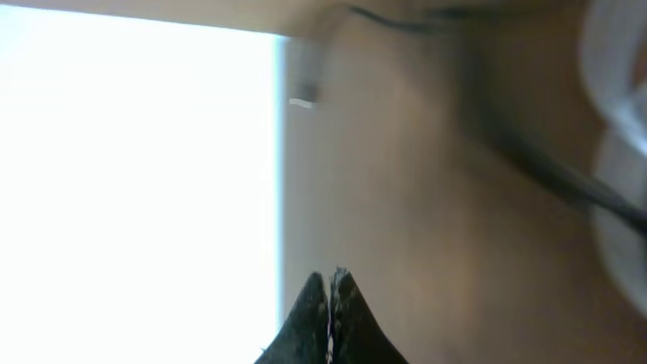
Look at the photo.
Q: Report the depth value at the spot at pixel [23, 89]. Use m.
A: approx. 0.367 meters
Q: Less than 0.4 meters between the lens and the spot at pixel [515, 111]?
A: yes
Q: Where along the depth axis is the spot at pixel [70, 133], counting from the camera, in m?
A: approx. 0.386 meters
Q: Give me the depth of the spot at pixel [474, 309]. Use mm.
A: approx. 175 millimeters
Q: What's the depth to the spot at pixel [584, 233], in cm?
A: approx. 12.7 centimeters
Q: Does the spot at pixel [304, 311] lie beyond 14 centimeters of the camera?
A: no
